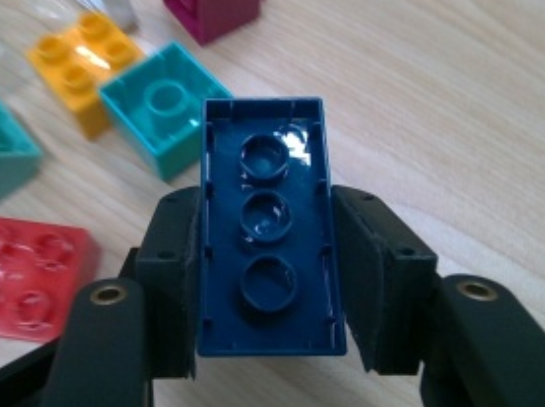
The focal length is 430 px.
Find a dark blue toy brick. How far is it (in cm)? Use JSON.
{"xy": [272, 313], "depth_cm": 8.2}
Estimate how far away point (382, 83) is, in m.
0.166
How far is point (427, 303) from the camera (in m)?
0.069
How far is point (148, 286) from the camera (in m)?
0.068
